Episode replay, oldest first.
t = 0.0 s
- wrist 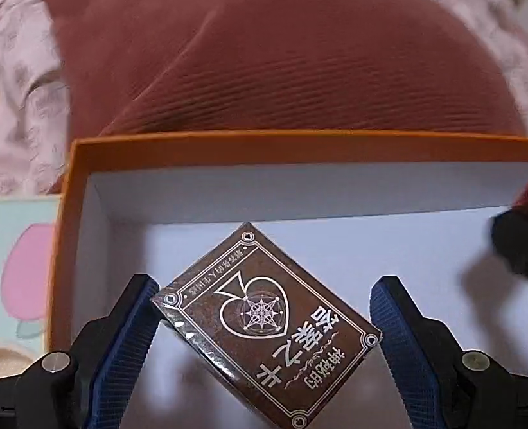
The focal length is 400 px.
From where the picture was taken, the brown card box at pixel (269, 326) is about 0.106 meters away.
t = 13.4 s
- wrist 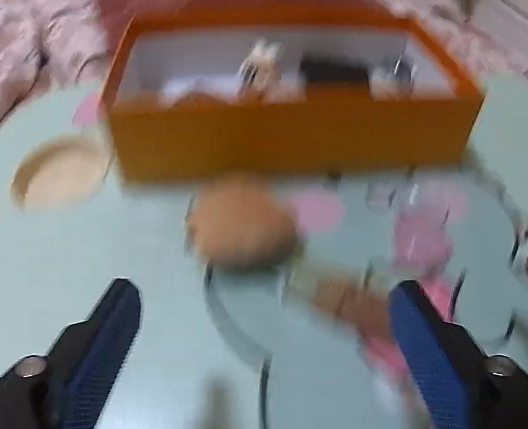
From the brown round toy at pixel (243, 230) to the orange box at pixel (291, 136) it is 0.068 meters.
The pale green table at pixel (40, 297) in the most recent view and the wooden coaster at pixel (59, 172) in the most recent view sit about 0.106 meters from each other.
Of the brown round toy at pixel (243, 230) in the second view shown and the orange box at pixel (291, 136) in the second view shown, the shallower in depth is the brown round toy.
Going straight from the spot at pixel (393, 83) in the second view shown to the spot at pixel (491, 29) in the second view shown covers 0.772 meters.
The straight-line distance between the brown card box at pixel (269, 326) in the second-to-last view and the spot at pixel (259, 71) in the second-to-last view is 0.124 meters.
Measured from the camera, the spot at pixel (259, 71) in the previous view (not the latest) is 0.180 meters away.
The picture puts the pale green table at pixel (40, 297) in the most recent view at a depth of 0.189 meters.
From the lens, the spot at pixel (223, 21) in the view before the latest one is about 0.180 meters away.
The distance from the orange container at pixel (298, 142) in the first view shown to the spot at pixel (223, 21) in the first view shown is 0.086 meters.
